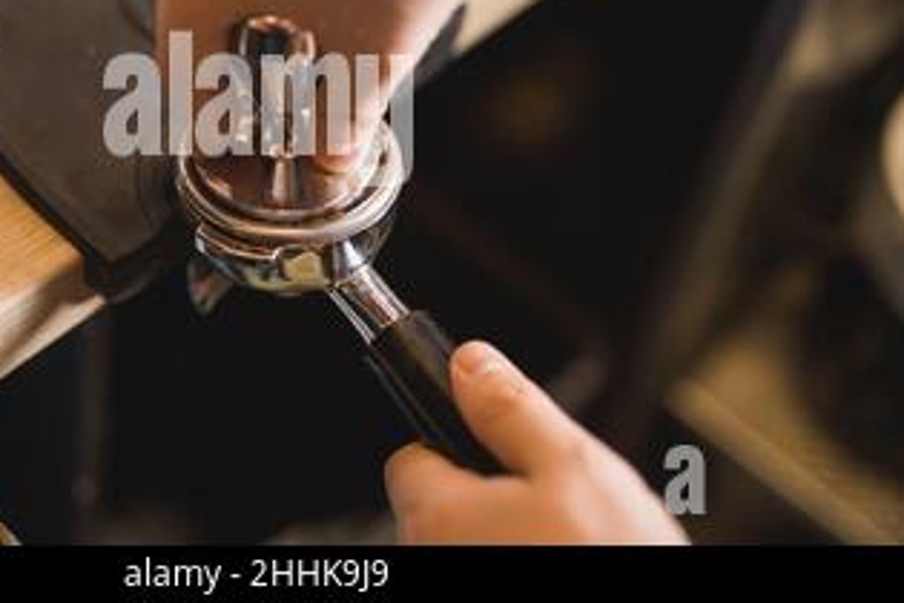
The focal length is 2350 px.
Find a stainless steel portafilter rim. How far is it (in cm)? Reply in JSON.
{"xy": [305, 225], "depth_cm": 75.3}
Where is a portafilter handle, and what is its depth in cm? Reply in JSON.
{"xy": [411, 366], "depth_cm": 71.5}
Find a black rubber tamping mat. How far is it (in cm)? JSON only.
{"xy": [64, 99], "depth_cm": 80.0}
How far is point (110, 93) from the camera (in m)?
0.803
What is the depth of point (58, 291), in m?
0.762
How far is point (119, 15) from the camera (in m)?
0.827
